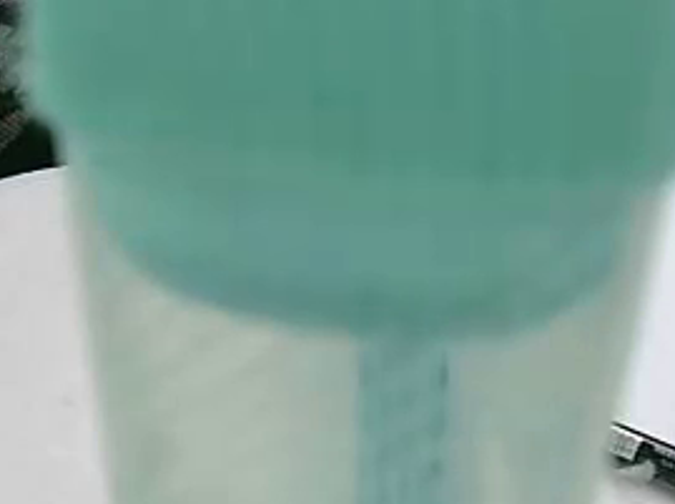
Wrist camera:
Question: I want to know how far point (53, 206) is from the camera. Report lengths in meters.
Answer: roughly 0.457 m

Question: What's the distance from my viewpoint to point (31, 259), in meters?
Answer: roughly 0.425 m

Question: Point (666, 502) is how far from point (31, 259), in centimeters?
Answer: roughly 24.2 cm

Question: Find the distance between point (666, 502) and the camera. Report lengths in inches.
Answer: roughly 13.1 in

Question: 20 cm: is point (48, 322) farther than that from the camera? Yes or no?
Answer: yes

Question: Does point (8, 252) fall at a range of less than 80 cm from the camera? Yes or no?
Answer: yes

